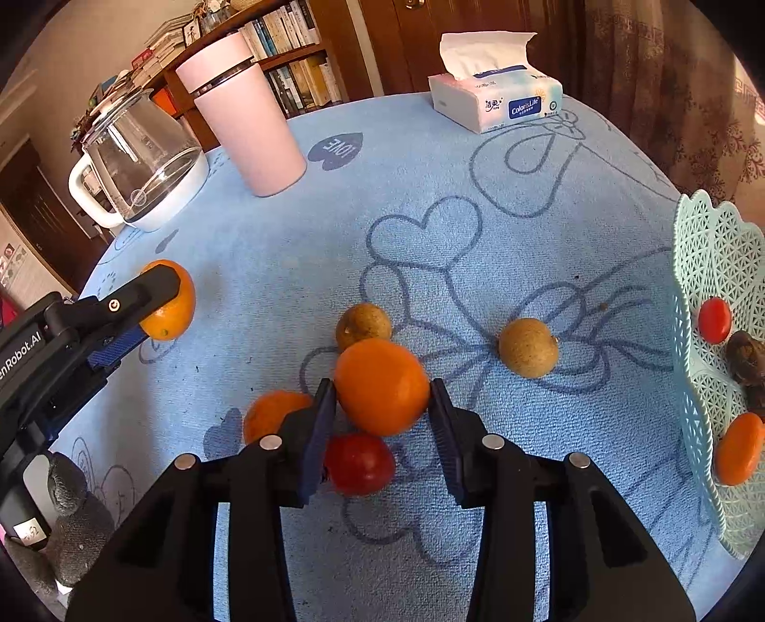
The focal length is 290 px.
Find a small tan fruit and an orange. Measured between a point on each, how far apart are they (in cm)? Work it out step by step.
Small tan fruit: at (527, 342), depth ≈ 11.3 cm
Orange: at (381, 381), depth ≈ 10.7 cm
Offset in the image plane ≈ 6.3 cm
Depth offset = 11.3 - 10.7 = 0.6 cm
Distance = √(offset in the image plane² + depth offset²) = √(6.3² + 0.6²) = 6.3 cm
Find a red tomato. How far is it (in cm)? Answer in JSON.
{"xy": [359, 463], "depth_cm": 10.1}
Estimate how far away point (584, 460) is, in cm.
6.2
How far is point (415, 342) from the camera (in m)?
0.147
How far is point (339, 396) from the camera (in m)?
0.115
